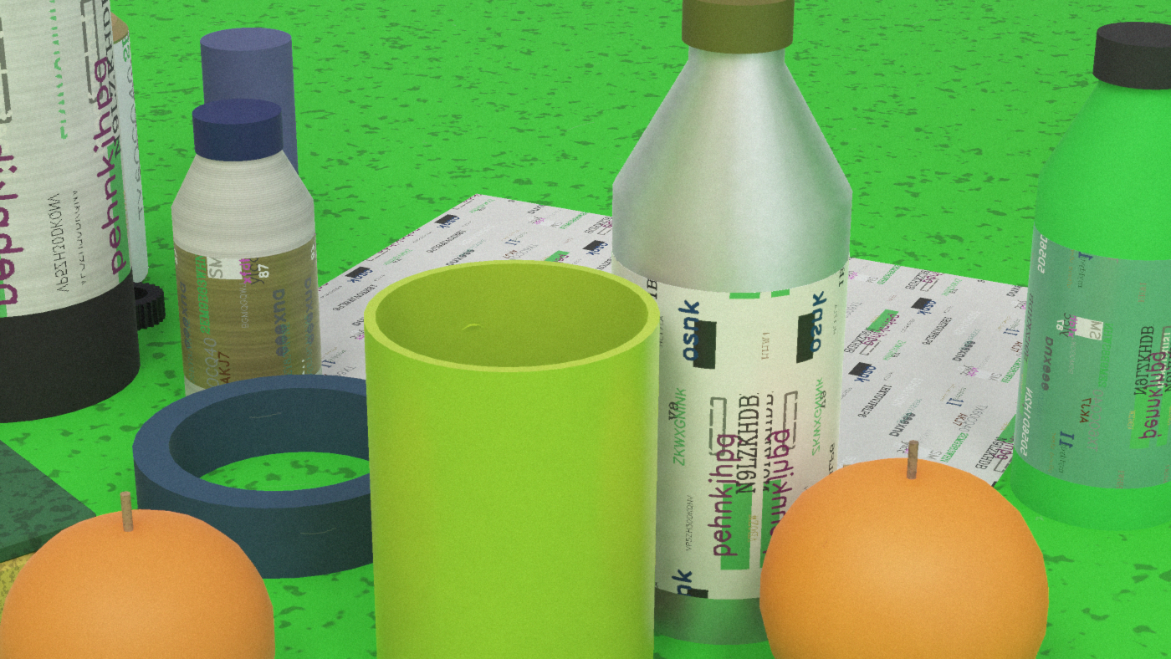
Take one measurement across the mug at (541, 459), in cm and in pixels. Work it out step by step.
Real size ≈ 7.4 cm
Edges: (369, 459), (657, 459)
Apparent size = 657 - 369 = 288 px
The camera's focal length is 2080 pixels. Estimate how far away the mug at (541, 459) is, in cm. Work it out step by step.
Distance from the camera = focal length · real size / apparent size = 2080 · 7.4 / 288 = 53.4 cm
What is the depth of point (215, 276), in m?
0.704
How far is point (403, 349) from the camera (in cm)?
51.7
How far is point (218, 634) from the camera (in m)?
0.513
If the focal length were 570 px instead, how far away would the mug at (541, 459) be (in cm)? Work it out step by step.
Distance from the camera = focal length · real size / apparent size = 570 · 7.4 / 288 = 14.6 cm
